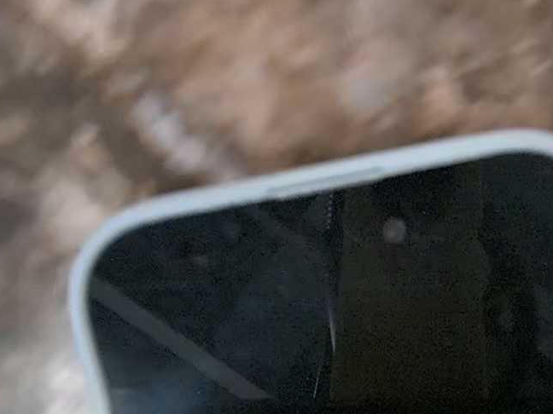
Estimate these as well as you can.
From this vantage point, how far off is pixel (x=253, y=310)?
89 millimeters.
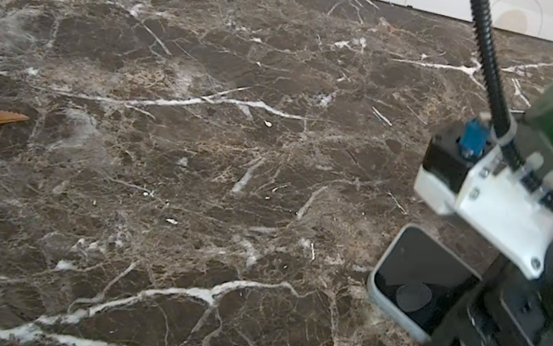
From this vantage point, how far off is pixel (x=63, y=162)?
359 millimeters.
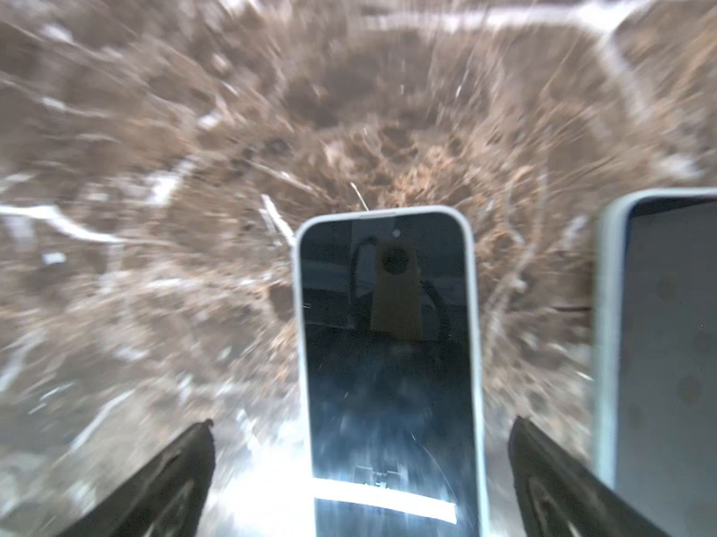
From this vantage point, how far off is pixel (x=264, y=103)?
139 millimeters.
